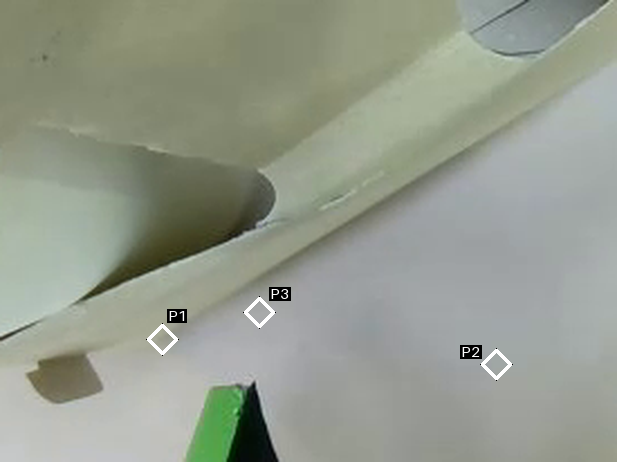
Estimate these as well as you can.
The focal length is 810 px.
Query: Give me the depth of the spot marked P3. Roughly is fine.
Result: 26 cm
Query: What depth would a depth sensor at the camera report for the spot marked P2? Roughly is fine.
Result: 23 cm
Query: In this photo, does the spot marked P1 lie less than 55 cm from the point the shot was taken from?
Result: Yes
